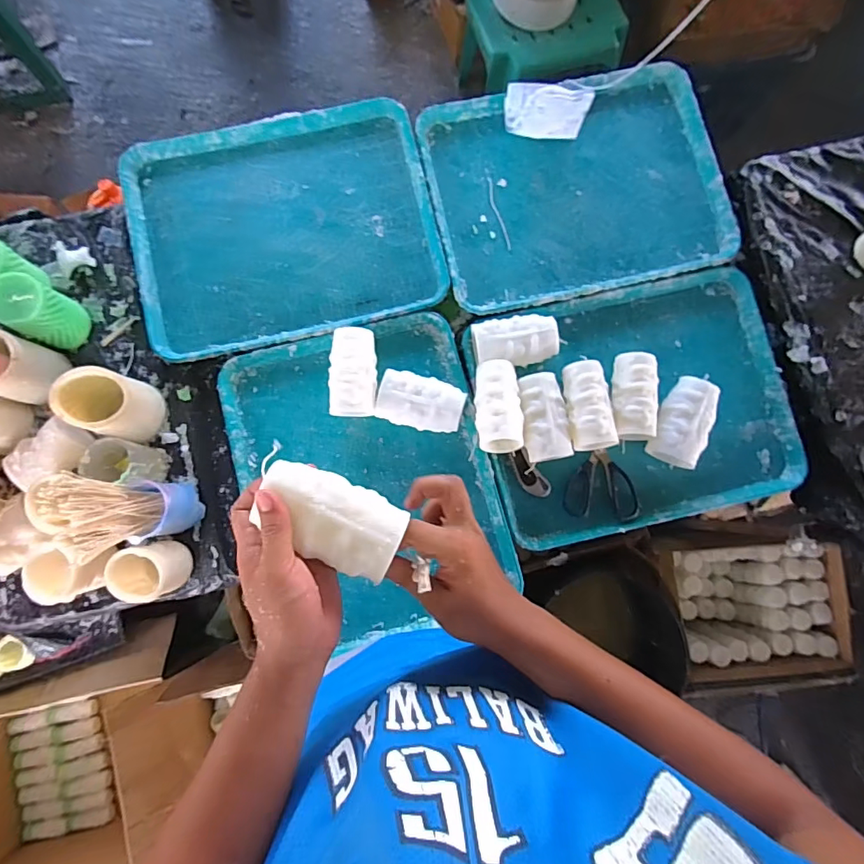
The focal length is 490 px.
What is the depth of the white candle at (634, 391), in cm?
68.9
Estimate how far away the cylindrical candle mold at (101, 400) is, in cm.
64.0
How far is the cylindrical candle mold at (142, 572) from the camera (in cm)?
62.6
